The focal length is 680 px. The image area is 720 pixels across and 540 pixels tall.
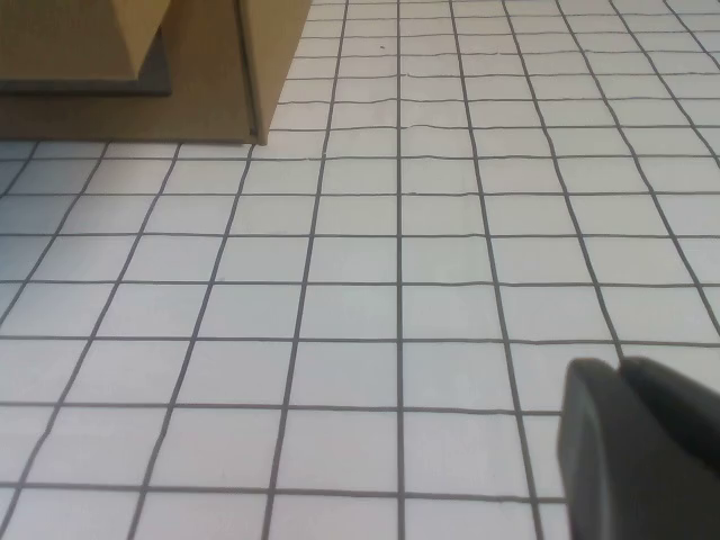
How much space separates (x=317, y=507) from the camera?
0.812 ft

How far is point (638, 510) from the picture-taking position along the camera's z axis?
0.046 meters

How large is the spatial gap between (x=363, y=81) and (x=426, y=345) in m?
0.278

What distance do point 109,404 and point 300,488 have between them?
93 millimetres

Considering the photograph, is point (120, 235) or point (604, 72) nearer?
point (120, 235)

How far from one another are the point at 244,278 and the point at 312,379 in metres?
0.078

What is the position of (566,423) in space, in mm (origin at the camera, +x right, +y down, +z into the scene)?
(35, 23, 110)

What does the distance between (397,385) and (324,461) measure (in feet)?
0.156

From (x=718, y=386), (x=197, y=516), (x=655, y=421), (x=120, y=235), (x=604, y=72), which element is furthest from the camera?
(x=604, y=72)

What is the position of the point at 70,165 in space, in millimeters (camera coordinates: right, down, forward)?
(-178, -71, 435)

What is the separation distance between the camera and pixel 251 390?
0.952 ft

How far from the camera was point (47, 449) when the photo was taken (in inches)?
10.70

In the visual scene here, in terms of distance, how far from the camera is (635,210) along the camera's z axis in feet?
1.241

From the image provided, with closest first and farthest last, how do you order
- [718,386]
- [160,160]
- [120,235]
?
[718,386] → [120,235] → [160,160]

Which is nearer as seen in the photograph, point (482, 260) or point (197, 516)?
point (197, 516)

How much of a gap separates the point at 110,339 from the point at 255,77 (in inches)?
7.59

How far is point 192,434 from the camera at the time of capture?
0.899ft

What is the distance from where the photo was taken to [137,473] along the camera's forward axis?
262 mm

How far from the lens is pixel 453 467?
10.14 inches

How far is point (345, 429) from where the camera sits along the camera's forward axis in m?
0.273

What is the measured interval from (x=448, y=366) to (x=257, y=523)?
10.5 centimetres

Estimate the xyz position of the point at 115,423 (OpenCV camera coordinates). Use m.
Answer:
(-0.096, 0.060, 0.280)
